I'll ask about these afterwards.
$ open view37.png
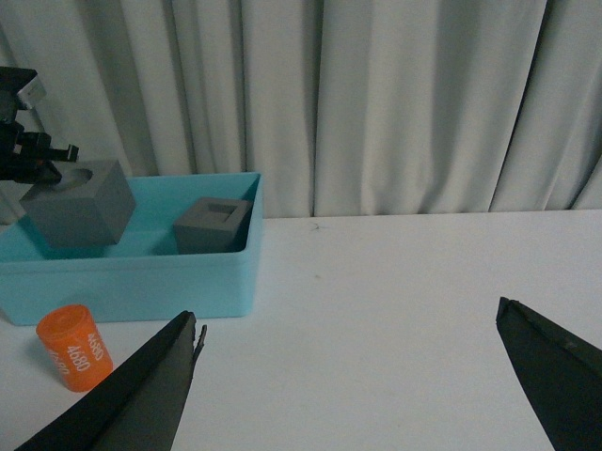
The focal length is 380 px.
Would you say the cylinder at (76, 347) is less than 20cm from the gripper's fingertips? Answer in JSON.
{"answer": false}

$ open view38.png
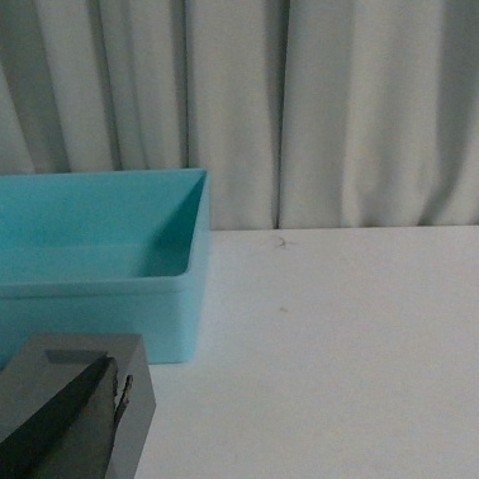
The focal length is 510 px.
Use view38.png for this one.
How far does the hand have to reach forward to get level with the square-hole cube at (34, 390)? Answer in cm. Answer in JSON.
{"answer_cm": 17.0}

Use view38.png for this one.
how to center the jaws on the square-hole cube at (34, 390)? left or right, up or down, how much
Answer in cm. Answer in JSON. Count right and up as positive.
{"right_cm": -16.2, "up_cm": -18.6}

